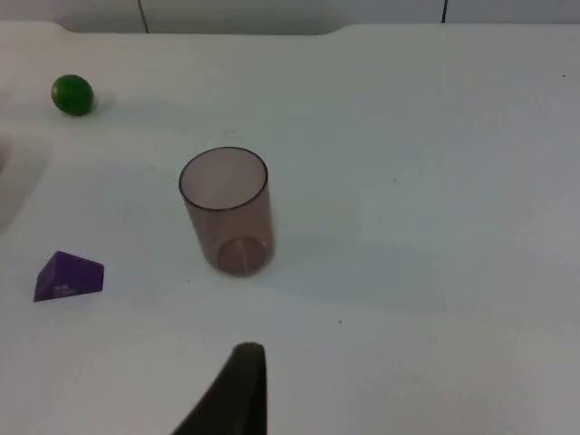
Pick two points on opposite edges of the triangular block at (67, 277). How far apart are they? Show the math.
Actual span ≈ 3.8 cm
Edges: (64, 252), (70, 296)
Span in the image = √((70 - 64)² + (296 - 252)²) = 44 px
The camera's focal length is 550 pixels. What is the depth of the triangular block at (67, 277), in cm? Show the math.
Distance = focal length · actual span / span in the image = 550 · 3.8 / 44 = 47.5 cm
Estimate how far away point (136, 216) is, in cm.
53.6
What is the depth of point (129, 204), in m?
0.548
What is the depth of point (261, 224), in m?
0.432
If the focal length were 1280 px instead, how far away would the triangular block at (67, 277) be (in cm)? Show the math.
Distance = focal length · actual span / span in the image = 1280 · 3.8 / 44 = 110.5 cm
